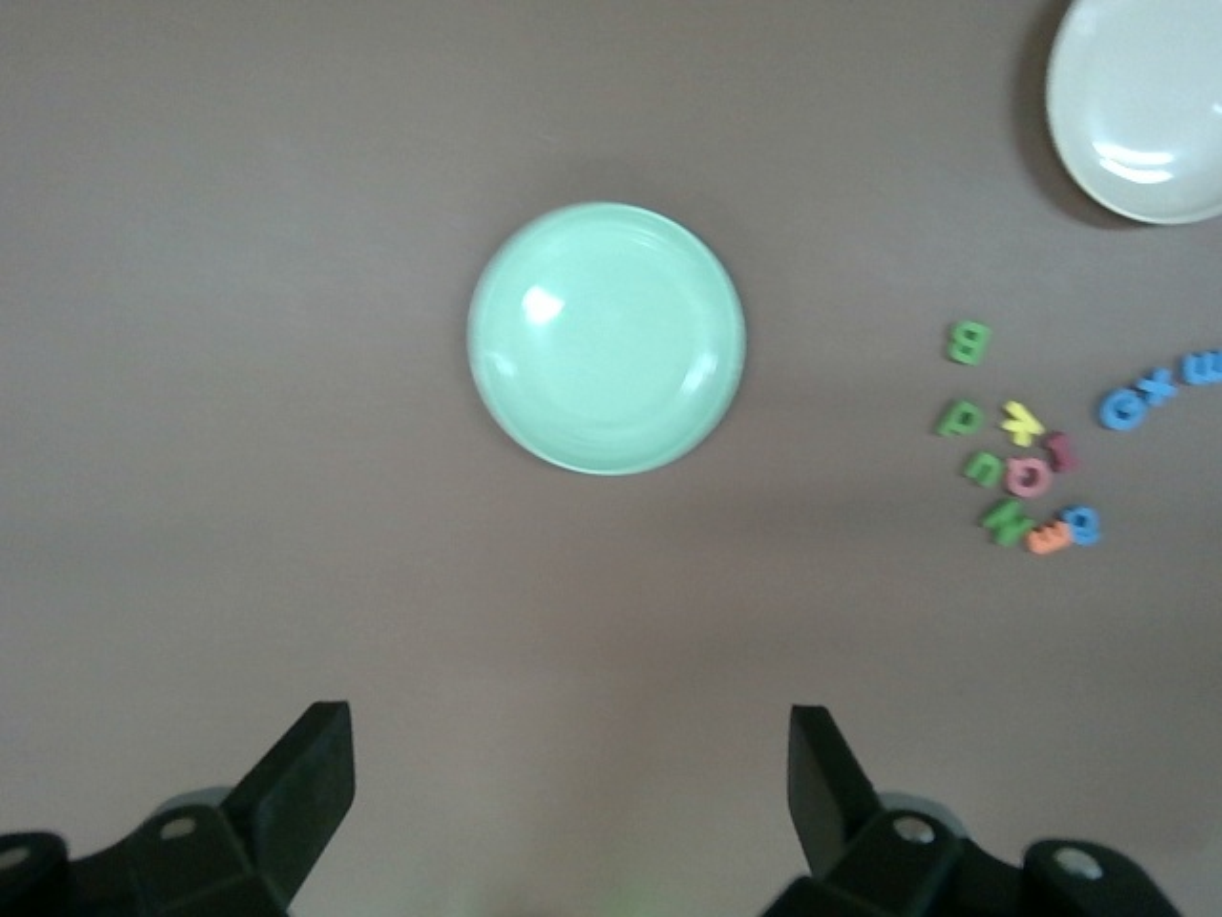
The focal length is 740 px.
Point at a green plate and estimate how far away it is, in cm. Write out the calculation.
Position in the image: (604, 333)
Edge pixels: (468, 339), (743, 339)
Apparent size = 743 - 468 = 275 px
Actual size ≈ 20.4 cm
Distance = focal length · actual size / apparent size = 740 · 20.4 / 275 = 54.9 cm
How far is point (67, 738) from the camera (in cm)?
62.9
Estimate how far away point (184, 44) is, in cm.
52.7
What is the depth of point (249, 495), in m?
0.592
